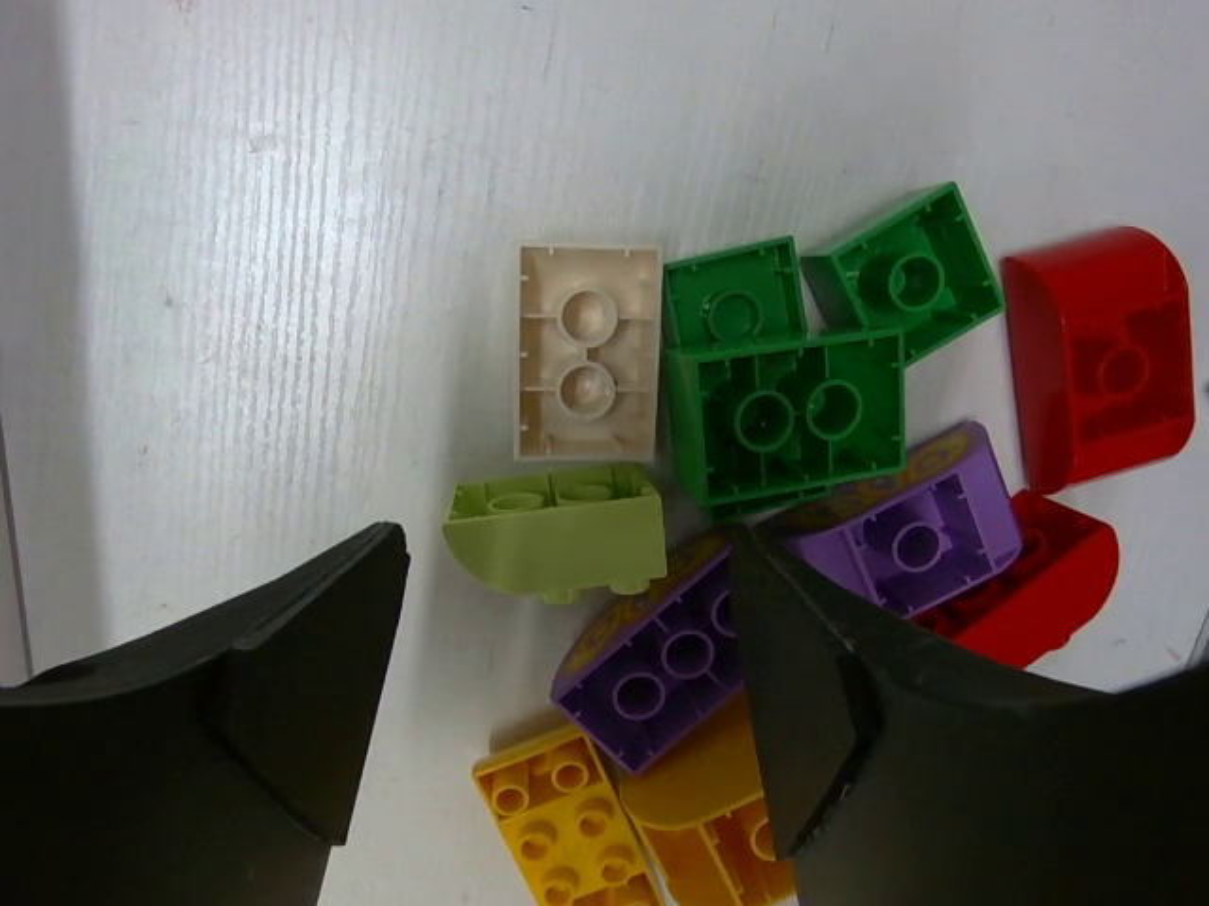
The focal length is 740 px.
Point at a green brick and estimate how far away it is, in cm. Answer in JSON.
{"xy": [913, 272], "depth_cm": 16.9}
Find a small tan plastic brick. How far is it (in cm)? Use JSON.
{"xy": [590, 301], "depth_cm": 16.1}
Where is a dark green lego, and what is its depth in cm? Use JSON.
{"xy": [737, 297], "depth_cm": 17.5}
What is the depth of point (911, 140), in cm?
17.8
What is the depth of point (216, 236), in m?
0.169
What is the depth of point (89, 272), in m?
0.168
